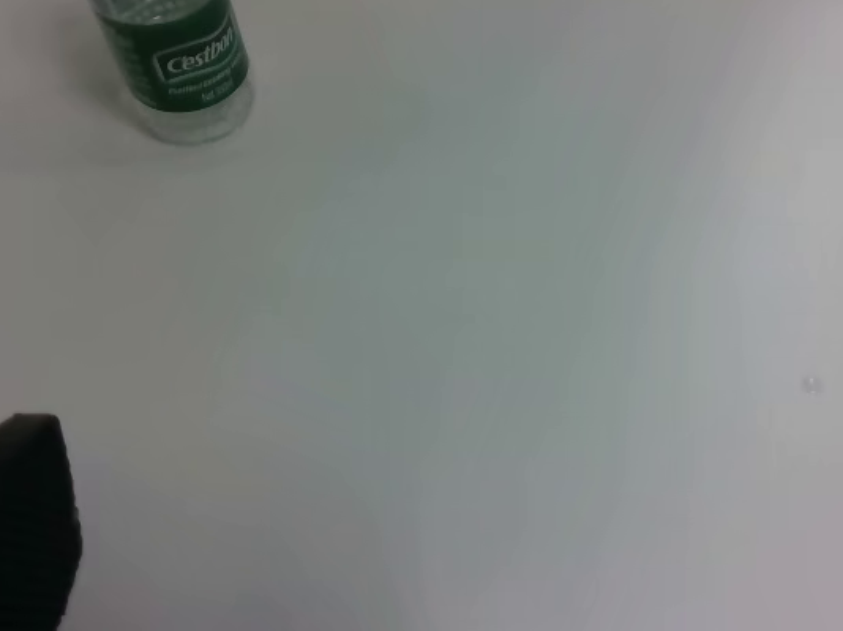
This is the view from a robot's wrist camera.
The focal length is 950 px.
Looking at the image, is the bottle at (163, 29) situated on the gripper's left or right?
Left.
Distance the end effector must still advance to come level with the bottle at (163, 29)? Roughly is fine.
32 cm.
